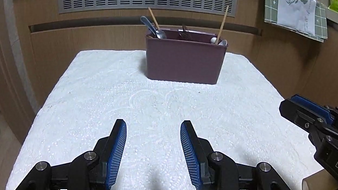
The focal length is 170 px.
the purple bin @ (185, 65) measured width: 18 centimetres.
